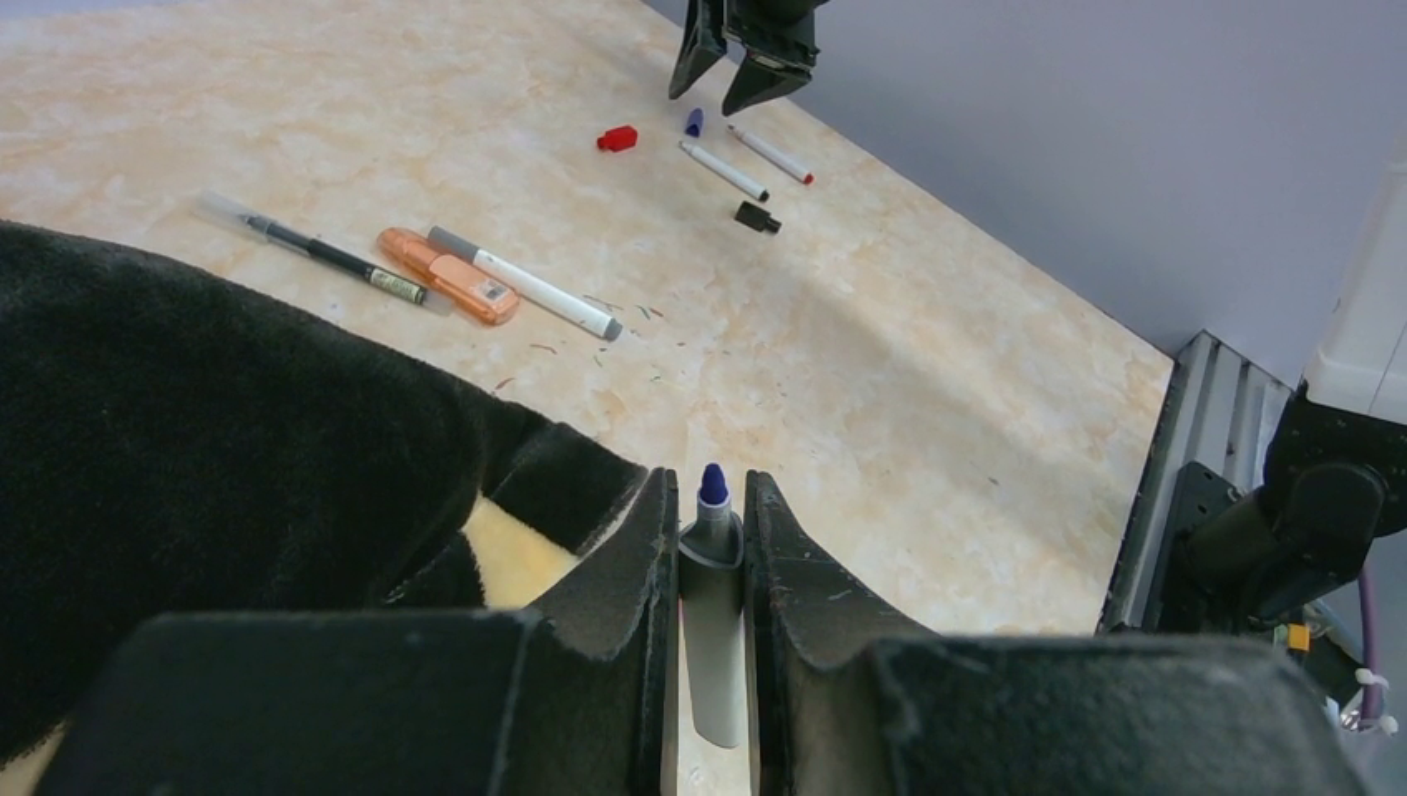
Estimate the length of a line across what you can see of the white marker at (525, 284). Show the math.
Real span ≈ 12.2 cm
Edge pixels: (428, 234), (620, 333)
Span in the image = √((620 − 428)² + (333 − 234)²) = 216 px
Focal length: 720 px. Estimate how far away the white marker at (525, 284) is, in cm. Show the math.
Depth = focal length × real span / span in the image = 720 × 12.2 / 216 = 40.7 cm
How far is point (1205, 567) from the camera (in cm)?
41.7
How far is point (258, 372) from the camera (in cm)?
16.6
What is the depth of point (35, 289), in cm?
13.5
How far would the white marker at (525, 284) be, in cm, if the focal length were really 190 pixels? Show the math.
Depth = focal length × real span / span in the image = 190 × 12.2 / 216 = 10.7 cm
